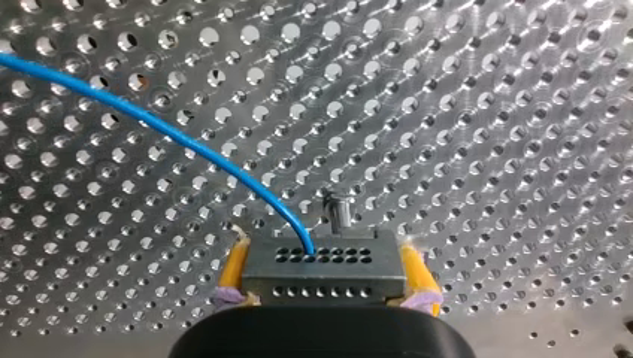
(1) Compare the depth of the small peg at (341,214) and the grey connector at (321,263); which is closer to the camera? Tell me briefly.
Solution: Looks like the grey connector.
(2) What distance separates the spot at pixel (308,178) from the camera? Tell me briefly.
Solution: Around 26.2 cm.
(3) Say the depth of the spot at pixel (584,114). Tell me briefly.
Solution: Around 24.5 cm.
(4) Okay, how far behind the spot at pixel (121,45) does the spot at pixel (0,223) sit? Tell me briefly.
Solution: 4.8 cm farther.
(5) How far do you reckon the grey connector at (321,263) is from the small peg at (341,214)? Tell me briefly.
Solution: Just about 13.9 cm.
(6) Camera-to-spot at pixel (138,225) range? Tell me briefly.
Solution: It's roughly 27.5 cm from the lens.
